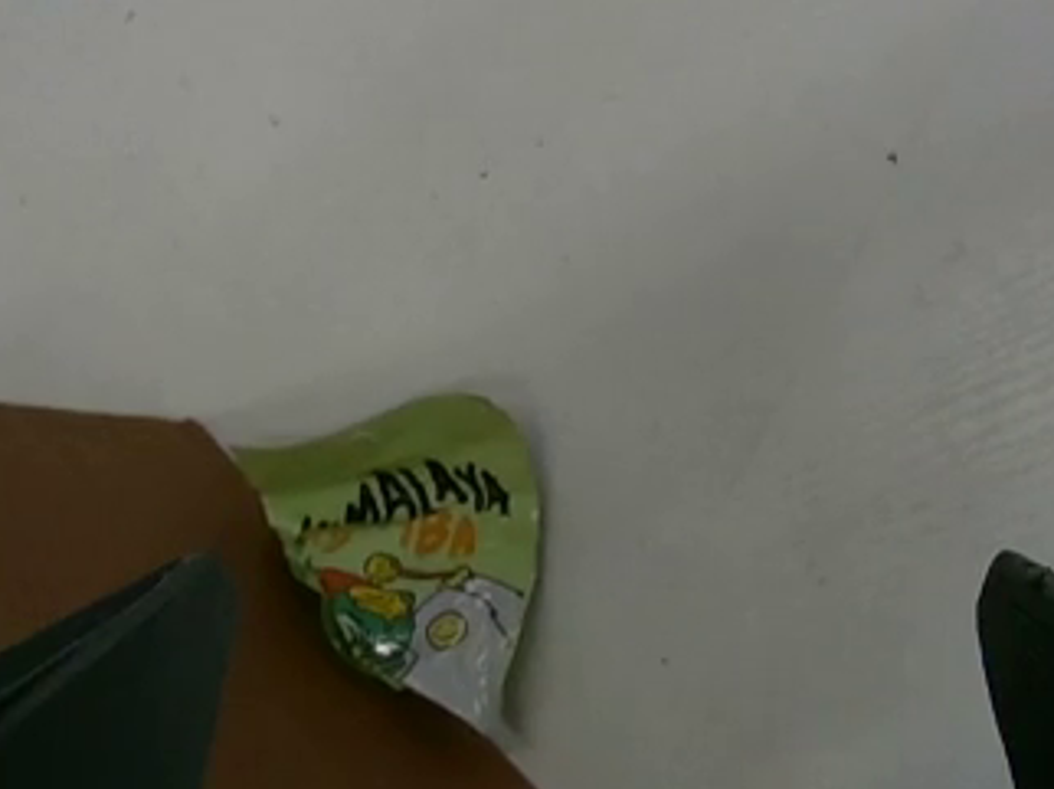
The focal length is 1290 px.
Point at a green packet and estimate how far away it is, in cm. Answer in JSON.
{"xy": [404, 515], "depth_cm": 35.0}
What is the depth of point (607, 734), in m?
0.328
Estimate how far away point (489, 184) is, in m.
0.357
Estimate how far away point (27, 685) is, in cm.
10.2
